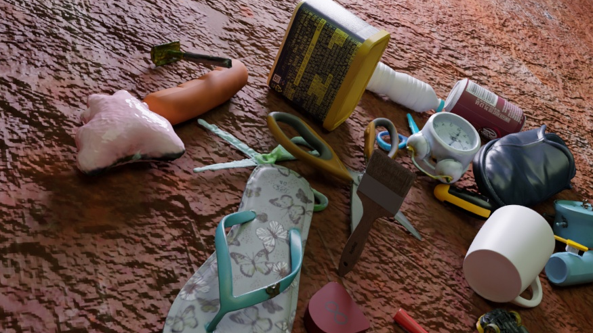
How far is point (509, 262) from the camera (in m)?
0.66
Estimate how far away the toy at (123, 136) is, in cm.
59.3
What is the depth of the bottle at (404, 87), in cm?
90.7
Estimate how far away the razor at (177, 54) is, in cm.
71.7
